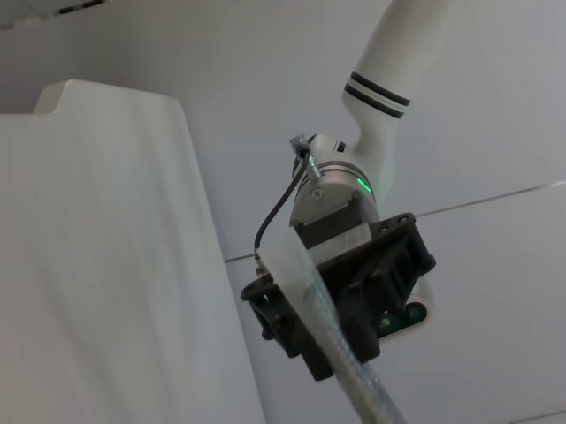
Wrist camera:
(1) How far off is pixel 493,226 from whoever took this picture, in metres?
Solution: Pixel 493,226 lies at roughly 0.809 m from the camera.
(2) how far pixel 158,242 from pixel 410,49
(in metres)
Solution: The direct distance between pixel 158,242 and pixel 410,49 works out to 0.275 m.
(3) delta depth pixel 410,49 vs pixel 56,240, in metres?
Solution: The extra depth of pixel 410,49 over pixel 56,240 is 0.124 m.
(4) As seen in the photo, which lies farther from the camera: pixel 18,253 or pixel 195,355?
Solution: Of pixel 18,253 and pixel 195,355, the more distant from the viewpoint is pixel 195,355.
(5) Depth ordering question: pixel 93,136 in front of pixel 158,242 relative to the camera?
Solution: yes
